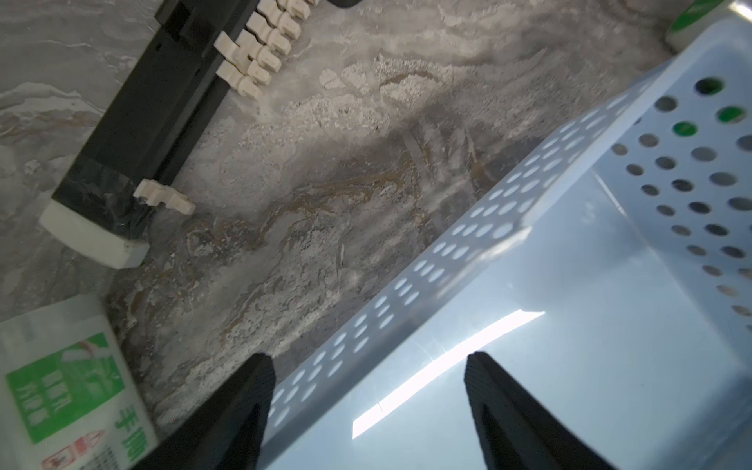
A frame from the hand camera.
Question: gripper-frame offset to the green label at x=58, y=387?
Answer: 5.9 inches to the left / 1.4 inches down / 0.7 inches forward

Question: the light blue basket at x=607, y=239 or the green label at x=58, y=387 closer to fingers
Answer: the green label

